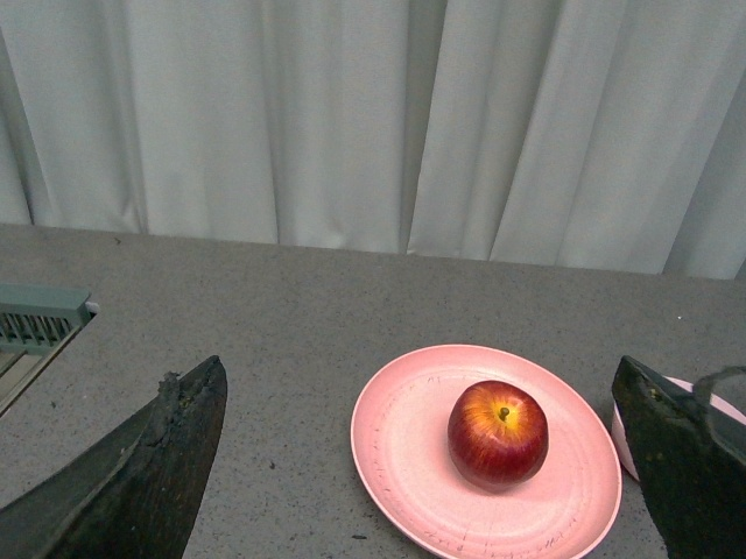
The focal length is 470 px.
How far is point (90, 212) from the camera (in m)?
0.72
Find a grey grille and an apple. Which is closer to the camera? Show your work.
Grey grille: pixel (35, 320), depth ~ 58.9 cm
Apple: pixel (498, 434), depth ~ 34.4 cm
Depths: 34.4 < 58.9
Closer to the camera: apple
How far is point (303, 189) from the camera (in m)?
0.68
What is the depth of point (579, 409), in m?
0.43
